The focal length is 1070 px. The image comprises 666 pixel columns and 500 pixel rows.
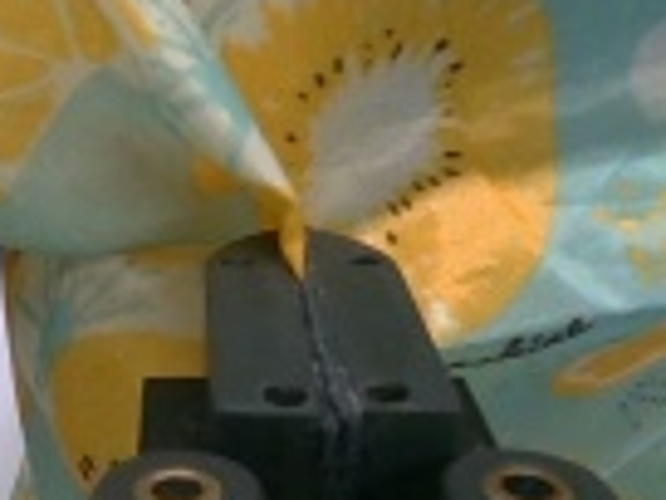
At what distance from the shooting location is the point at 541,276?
0.464 ft

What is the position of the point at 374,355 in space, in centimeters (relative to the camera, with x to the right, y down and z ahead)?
(0.3, 0.9, 9.0)

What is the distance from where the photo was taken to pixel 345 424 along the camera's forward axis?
80 millimetres

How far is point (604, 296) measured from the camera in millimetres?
145

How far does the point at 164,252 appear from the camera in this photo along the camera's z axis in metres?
0.110

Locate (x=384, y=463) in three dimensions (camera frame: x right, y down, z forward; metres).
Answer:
(0.004, 0.016, 0.080)

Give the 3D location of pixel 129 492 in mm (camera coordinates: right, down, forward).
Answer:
(-13, 16, 69)

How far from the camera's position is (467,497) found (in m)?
0.072

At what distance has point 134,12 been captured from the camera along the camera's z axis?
90 millimetres

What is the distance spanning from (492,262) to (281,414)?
2.63 inches

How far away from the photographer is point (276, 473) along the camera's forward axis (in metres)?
0.079

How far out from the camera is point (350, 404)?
8.2 cm

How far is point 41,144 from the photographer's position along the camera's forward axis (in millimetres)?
97
